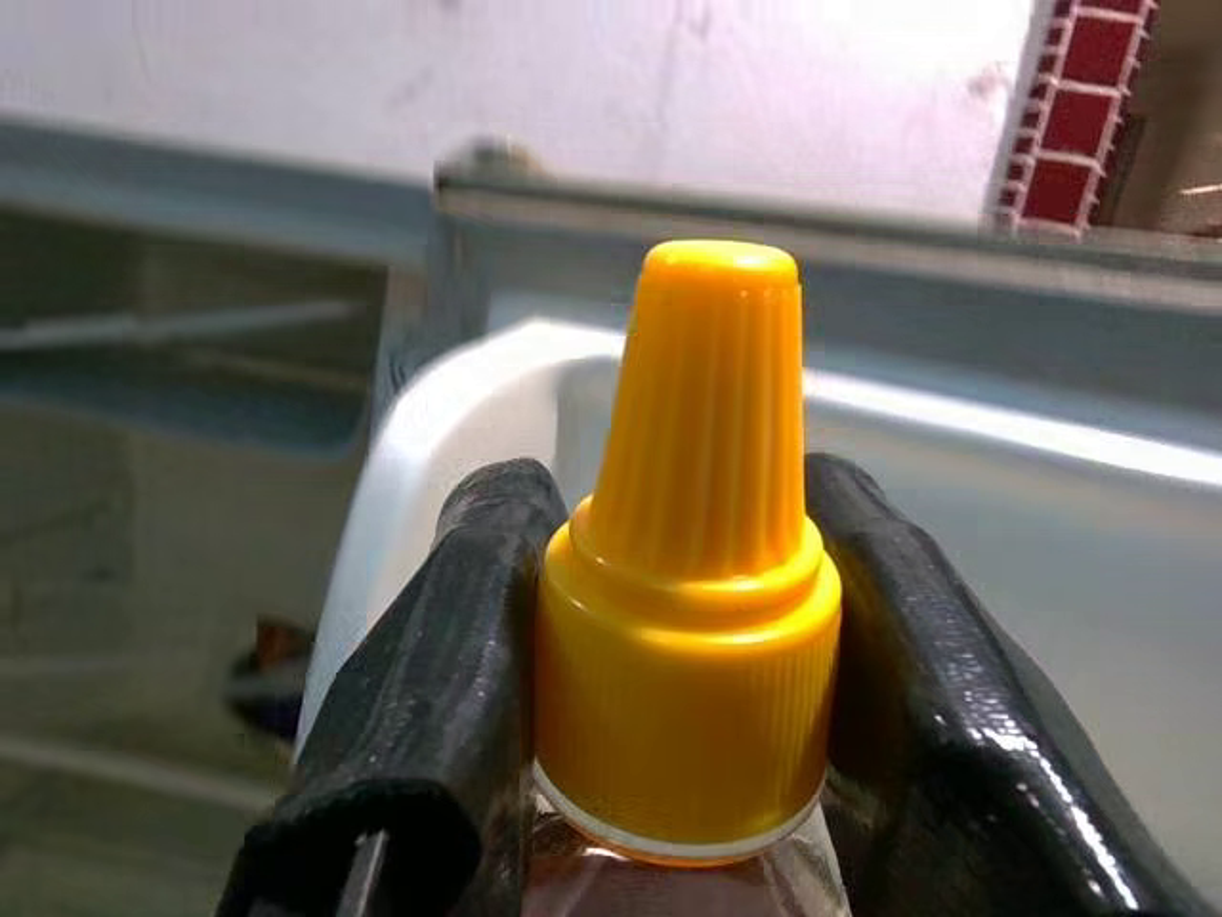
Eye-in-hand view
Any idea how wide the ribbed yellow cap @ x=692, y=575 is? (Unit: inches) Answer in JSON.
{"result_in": 1.1}
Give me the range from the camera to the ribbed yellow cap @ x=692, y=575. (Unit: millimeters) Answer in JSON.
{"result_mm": 63}
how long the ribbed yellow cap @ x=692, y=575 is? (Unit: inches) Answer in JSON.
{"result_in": 2.2}
